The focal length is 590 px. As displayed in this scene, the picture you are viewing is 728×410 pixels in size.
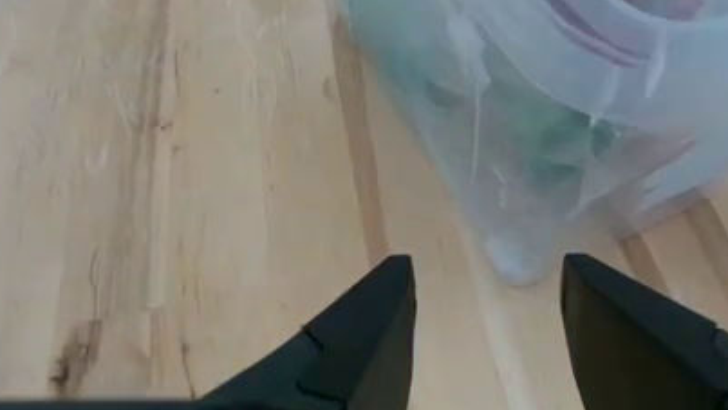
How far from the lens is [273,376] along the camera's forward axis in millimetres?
65

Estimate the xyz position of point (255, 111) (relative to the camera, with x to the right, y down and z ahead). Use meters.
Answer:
(-0.056, -0.049, 0.316)

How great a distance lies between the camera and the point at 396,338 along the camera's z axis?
8.3 centimetres

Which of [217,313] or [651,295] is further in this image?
[217,313]

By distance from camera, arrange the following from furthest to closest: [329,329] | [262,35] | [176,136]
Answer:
[262,35] > [176,136] > [329,329]

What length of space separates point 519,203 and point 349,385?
9.05 inches

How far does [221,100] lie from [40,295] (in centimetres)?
12.5

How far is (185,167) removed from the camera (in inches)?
11.70

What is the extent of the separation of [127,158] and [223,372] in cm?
12.3

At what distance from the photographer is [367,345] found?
0.07m

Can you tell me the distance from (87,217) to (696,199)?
0.29 meters

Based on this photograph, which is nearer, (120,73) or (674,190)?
(674,190)

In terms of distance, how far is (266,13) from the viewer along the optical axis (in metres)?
0.36

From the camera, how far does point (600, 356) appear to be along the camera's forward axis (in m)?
0.08

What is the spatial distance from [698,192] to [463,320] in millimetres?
139

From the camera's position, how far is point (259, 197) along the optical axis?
0.29m

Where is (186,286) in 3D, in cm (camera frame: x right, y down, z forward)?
(-7.4, 3.5, 26.2)

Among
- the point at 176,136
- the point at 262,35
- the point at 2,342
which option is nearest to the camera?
the point at 2,342

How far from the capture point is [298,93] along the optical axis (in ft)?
1.05

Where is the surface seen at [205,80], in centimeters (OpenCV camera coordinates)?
(-8.4, -6.7, 32.8)

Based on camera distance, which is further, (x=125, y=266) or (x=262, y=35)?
(x=262, y=35)

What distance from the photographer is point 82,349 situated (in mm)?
249

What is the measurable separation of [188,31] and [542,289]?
24.5 centimetres
